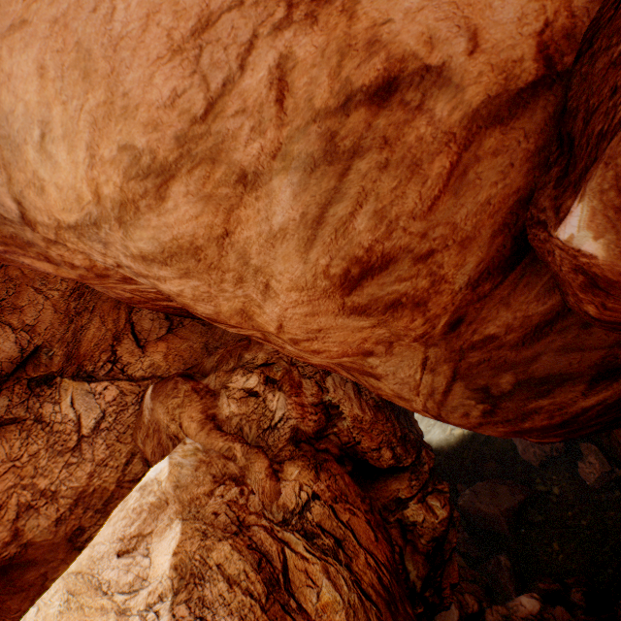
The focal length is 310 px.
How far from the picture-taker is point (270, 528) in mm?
9914

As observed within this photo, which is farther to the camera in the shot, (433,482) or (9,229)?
(433,482)

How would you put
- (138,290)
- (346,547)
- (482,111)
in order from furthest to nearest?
(138,290) > (346,547) > (482,111)

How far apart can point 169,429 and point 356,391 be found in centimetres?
851

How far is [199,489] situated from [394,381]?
749 centimetres

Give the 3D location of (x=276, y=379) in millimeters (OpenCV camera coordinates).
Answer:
(-1553, 3128, 14000)

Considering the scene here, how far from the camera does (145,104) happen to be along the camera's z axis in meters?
5.04

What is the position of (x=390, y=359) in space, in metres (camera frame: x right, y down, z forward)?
(2.04, 1.25, 7.91)

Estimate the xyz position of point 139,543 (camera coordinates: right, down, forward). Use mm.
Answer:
(-5111, 6964, 9266)

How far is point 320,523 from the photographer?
1028 cm

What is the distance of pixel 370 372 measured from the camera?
27.8 ft

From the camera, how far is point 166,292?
7547 mm

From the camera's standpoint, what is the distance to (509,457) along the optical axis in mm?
25188

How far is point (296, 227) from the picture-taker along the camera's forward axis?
5543mm

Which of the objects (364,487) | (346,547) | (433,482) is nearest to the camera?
(346,547)

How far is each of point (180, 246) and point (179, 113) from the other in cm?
223

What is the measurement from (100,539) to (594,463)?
26.8 metres

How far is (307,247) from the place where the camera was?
554cm

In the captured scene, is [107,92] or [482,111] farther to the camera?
[107,92]

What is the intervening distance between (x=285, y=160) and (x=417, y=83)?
2.28m

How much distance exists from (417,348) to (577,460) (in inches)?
879

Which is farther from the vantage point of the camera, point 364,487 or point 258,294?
point 364,487

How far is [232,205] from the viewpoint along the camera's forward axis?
18.5ft
